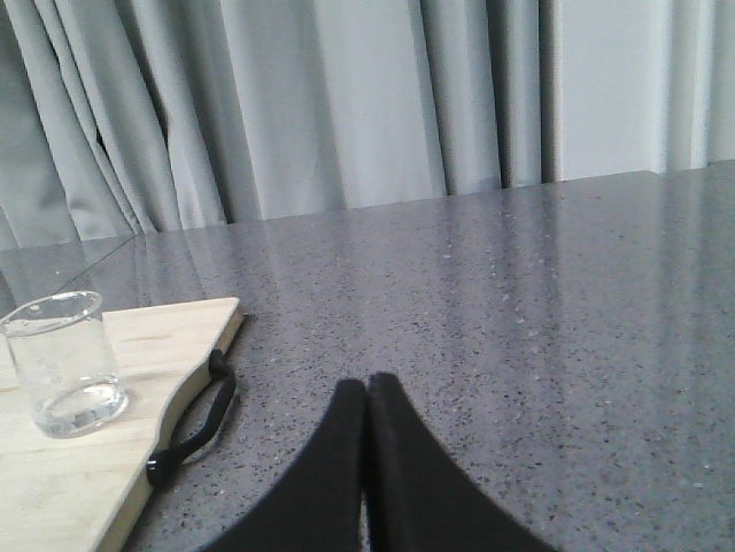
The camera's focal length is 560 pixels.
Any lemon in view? no
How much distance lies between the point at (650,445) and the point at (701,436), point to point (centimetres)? 2 cm
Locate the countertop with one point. (517,300)
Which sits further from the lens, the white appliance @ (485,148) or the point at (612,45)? No white appliance in view, so I can't say.
